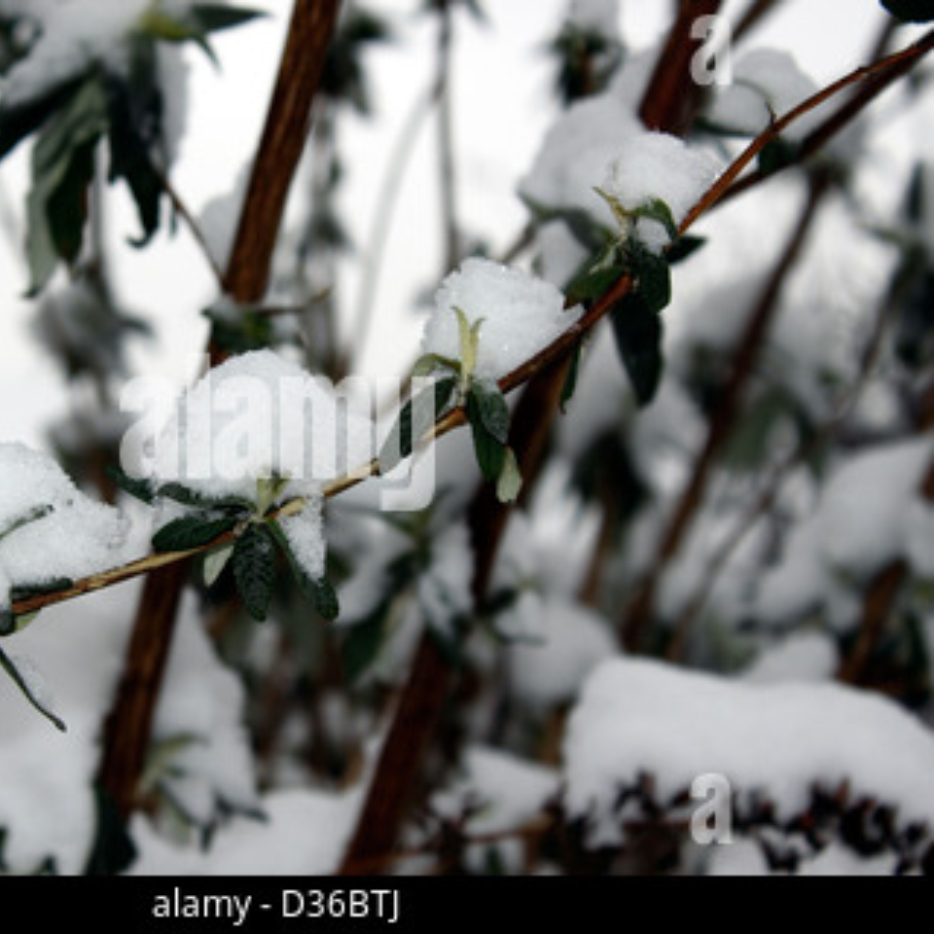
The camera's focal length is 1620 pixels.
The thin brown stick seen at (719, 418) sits sixty-four centimetres from the camera.
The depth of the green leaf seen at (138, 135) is forty-two centimetres.
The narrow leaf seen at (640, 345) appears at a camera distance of thirty-eight centimetres.
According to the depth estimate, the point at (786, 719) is forty-four centimetres from the camera.
